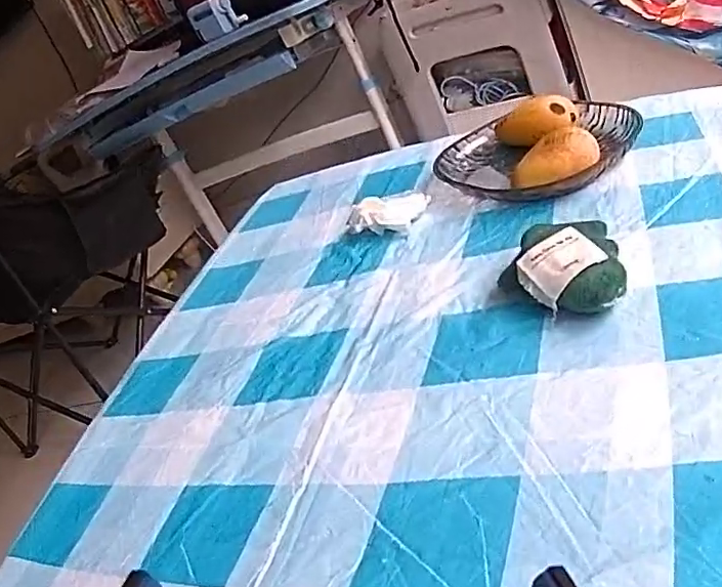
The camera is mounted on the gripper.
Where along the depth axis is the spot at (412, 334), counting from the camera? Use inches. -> Approximately 12.6 in.
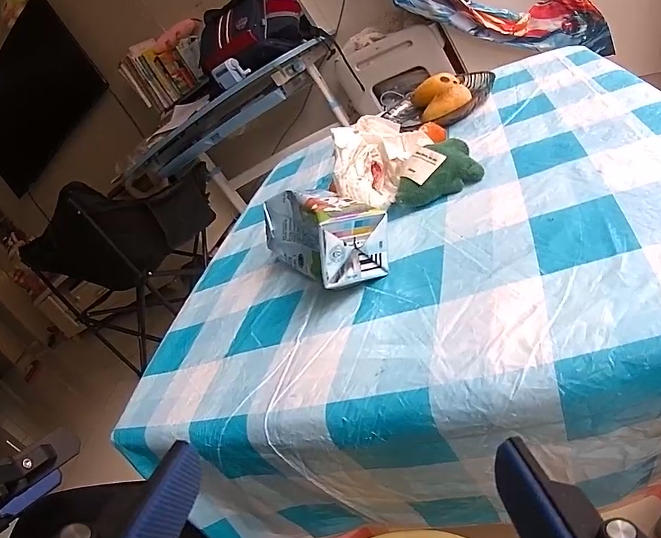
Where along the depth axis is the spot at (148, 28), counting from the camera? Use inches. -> Approximately 59.8 in.
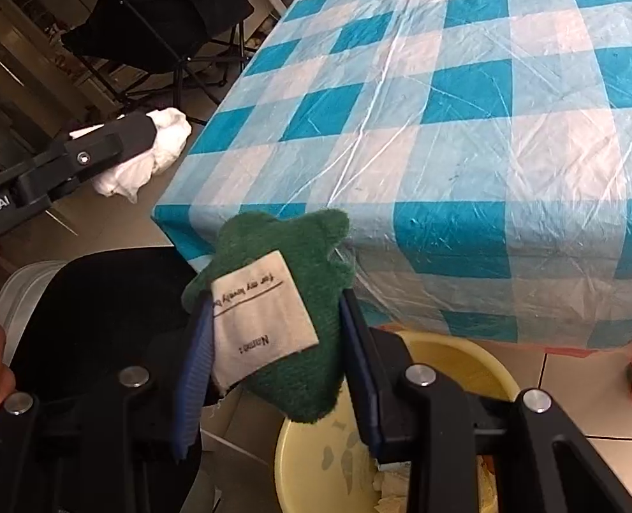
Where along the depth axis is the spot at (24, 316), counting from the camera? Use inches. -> Approximately 19.6 in.
